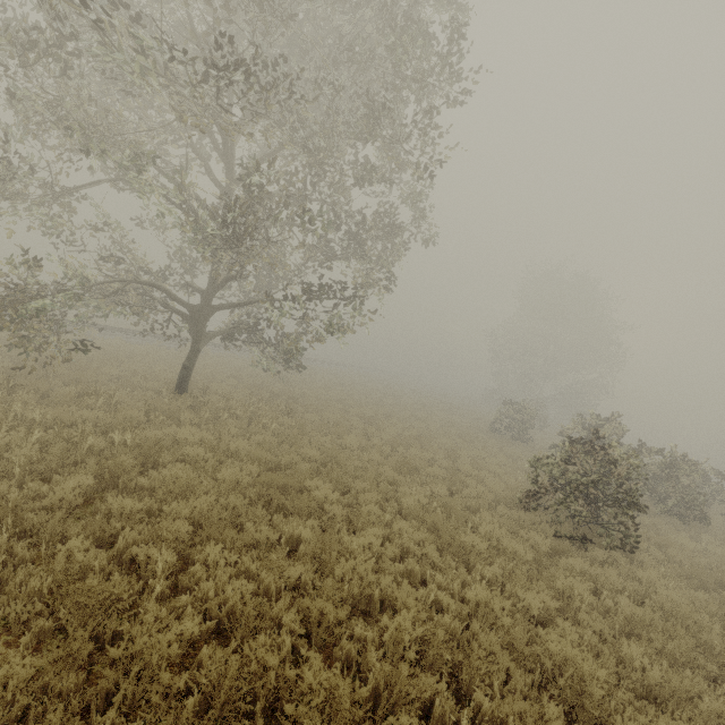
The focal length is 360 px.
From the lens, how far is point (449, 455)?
14852mm

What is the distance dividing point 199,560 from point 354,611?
2.41 m

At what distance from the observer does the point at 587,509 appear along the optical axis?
1007cm

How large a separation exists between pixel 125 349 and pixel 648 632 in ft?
77.6

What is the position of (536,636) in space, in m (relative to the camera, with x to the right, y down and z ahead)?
(2.77, 4.36, 5.78)

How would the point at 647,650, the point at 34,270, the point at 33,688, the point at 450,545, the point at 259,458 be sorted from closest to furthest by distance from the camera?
the point at 33,688 → the point at 647,650 → the point at 450,545 → the point at 259,458 → the point at 34,270

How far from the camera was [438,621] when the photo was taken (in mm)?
5309

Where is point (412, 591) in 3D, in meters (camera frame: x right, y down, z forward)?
(0.78, 3.55, 5.61)

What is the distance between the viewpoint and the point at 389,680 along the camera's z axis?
13.2 feet

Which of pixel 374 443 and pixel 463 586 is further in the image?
pixel 374 443

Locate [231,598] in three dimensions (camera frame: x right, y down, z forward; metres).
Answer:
(-1.67, 3.02, 4.63)

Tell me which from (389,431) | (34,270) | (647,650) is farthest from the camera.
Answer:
(389,431)

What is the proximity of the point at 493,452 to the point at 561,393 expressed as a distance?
27.8 metres

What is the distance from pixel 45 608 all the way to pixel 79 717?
5.00 ft

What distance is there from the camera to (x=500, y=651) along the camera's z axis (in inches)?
183

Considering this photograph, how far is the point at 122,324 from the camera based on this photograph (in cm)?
3356

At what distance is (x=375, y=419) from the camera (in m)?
17.6

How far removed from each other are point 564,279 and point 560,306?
7508 mm

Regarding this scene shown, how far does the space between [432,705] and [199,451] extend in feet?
21.3

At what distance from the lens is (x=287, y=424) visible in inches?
516

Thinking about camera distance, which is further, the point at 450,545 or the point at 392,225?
the point at 392,225

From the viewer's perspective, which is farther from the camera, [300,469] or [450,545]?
[300,469]
